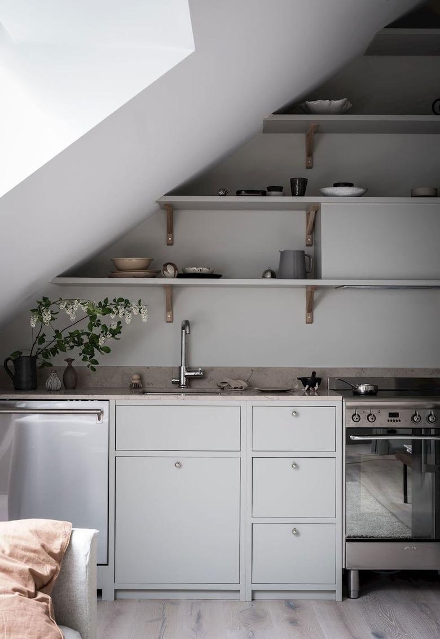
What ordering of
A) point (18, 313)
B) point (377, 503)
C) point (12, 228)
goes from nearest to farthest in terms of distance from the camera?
point (12, 228)
point (377, 503)
point (18, 313)

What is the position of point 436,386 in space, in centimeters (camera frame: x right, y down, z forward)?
(120, 37, 353)

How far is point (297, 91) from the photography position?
3.21m

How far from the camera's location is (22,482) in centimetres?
298

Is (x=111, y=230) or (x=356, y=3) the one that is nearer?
(x=356, y=3)

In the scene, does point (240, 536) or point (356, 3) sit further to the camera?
point (240, 536)

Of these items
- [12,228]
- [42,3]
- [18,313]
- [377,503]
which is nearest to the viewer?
[42,3]

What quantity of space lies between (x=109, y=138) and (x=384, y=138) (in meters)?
2.11

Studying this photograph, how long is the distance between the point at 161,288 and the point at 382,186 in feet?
4.56

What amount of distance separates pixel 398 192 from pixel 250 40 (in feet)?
5.86

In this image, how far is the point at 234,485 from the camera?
9.80 ft

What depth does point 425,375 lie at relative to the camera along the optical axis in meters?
3.58

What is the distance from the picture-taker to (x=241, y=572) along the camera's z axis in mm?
2975

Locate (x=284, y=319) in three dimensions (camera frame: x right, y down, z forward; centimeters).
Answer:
(36, 0, 360)

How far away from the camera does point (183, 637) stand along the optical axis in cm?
260

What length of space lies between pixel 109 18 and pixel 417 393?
2.45 metres

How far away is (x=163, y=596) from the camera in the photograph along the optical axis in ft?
9.81

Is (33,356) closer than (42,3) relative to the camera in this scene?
No

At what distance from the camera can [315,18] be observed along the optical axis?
2.33 m

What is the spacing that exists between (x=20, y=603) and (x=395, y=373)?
2593mm

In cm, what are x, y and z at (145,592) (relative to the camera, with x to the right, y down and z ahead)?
(-35, 128, 299)

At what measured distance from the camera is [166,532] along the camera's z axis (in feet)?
9.75

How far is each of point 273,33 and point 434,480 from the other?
208cm
